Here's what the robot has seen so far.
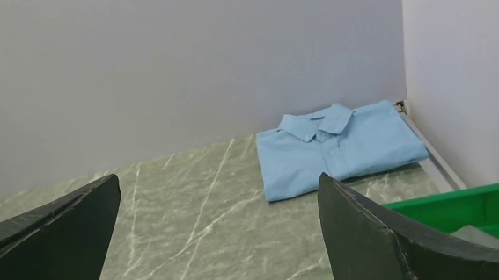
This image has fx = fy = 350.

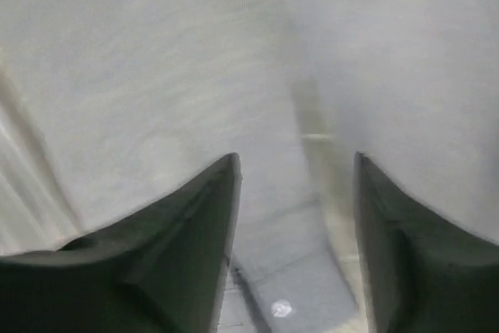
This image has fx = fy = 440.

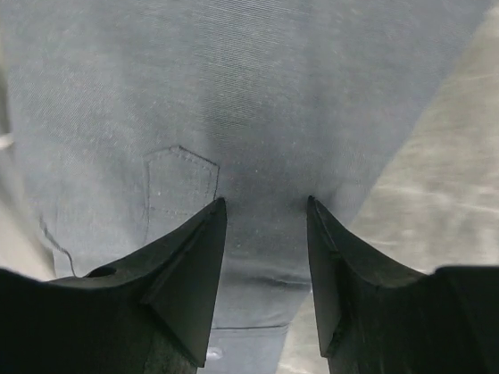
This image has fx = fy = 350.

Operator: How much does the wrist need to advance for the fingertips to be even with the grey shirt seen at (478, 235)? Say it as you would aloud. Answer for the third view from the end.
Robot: ten centimetres
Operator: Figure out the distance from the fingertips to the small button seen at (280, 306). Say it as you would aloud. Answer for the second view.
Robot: sixteen centimetres
